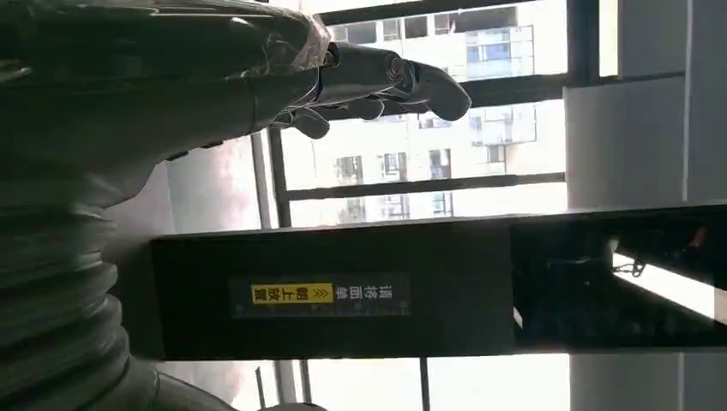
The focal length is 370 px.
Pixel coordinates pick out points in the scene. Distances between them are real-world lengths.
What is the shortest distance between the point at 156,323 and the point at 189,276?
0.065 meters

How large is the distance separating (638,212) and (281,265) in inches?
14.09

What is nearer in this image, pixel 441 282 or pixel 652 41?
pixel 441 282

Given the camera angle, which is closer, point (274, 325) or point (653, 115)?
point (274, 325)

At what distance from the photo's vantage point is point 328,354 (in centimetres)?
40.0

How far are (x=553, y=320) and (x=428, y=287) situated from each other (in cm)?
12.8

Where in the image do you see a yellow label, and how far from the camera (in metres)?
(292,294), 0.397 metres

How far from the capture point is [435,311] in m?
0.379

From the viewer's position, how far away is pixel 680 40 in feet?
5.690

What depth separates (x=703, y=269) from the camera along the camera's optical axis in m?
0.341

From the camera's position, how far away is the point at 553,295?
36.1cm

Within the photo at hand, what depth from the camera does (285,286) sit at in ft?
1.304

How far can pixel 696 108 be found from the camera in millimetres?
1725

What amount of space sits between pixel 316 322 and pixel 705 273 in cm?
38.3

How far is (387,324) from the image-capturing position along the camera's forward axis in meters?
0.387

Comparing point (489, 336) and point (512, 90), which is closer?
point (489, 336)

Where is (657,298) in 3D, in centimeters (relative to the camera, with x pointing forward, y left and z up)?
(34.9, -27.7, -8.8)

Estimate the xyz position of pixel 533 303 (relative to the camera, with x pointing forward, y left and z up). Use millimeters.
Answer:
(364, -164, -96)

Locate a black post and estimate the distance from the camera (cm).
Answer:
(447,292), 37.5 cm
